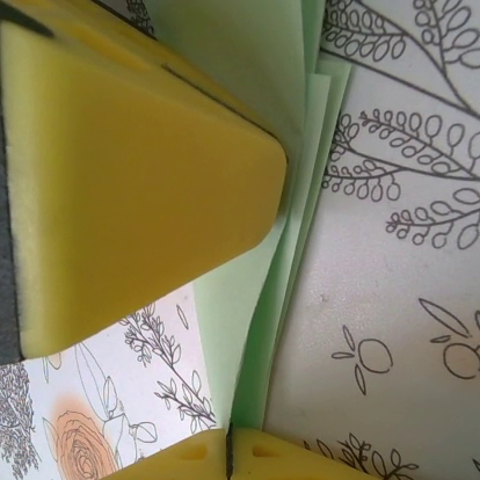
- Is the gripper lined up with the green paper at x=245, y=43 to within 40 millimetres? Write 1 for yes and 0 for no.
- 0
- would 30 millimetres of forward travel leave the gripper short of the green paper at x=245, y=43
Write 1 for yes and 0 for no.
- 0
